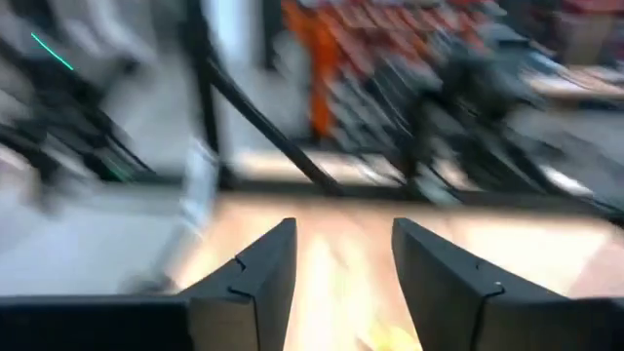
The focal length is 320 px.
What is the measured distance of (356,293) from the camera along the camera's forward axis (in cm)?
41.6

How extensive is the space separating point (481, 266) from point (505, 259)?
485 millimetres

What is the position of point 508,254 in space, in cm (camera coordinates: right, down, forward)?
(29.8, 12.0, 48.0)

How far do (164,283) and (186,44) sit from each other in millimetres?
362

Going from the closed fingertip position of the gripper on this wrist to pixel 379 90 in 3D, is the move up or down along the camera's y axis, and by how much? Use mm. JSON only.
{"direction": "up", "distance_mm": 197}

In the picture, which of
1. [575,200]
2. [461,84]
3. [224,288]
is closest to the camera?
[224,288]

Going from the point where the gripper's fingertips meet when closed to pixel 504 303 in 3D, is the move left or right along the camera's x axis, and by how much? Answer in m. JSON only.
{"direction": "right", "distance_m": 0.022}

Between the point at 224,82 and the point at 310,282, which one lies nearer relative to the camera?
the point at 310,282

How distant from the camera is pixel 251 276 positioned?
6.6 cm

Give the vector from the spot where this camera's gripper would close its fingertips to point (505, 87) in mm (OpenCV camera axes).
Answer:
(213, -123, 257)

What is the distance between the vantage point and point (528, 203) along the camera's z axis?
23.08 inches

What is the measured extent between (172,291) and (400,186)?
41.8 centimetres

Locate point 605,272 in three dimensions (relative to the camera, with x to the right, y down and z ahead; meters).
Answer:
(0.418, 0.137, 0.449)

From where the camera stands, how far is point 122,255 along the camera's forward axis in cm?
47.7

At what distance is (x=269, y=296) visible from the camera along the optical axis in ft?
0.222

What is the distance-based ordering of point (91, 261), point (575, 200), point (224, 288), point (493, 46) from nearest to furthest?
point (224, 288)
point (91, 261)
point (575, 200)
point (493, 46)

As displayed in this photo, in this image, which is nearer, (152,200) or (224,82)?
(224,82)

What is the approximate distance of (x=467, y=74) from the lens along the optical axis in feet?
1.308

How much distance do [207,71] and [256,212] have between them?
256 mm

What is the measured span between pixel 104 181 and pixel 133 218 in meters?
0.126

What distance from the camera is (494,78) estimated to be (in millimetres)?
377

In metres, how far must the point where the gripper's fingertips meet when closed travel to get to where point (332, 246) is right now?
0.404

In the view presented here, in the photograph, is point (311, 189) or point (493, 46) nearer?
point (311, 189)

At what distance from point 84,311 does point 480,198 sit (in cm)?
64.3

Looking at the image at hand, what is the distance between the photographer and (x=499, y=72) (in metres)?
0.378

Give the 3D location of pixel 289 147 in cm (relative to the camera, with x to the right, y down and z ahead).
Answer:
(-4.4, -5.1, 56.0)

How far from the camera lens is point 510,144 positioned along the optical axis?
0.403 metres
